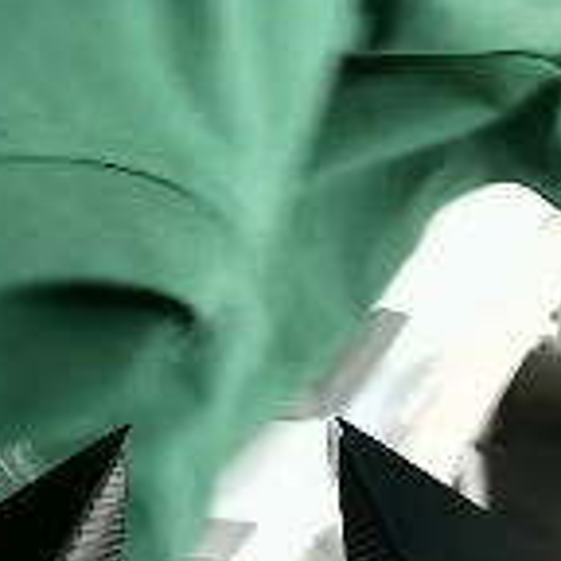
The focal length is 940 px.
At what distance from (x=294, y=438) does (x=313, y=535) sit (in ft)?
0.189

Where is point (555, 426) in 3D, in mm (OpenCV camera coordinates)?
(164, 87, 566)

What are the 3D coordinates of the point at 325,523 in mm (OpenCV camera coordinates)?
(21, 117, 446)

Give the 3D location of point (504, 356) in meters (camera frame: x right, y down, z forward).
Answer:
(0.142, 0.048, 0.600)

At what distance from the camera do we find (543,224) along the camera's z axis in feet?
2.147

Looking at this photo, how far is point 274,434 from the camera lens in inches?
15.69

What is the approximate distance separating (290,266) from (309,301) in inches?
0.84

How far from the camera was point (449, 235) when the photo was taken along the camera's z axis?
0.516 m

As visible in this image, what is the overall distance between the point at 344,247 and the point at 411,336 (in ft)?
0.444

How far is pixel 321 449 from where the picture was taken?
429mm

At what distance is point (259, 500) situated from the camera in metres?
0.393

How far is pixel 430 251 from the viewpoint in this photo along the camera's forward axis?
1.633ft

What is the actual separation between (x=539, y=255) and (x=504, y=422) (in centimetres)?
14.4

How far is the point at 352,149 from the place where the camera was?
1.150 feet

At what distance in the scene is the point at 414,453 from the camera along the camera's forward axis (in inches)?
20.95

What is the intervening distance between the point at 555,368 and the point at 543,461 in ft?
0.200

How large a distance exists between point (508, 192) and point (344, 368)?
0.193 m

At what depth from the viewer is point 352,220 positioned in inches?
14.54
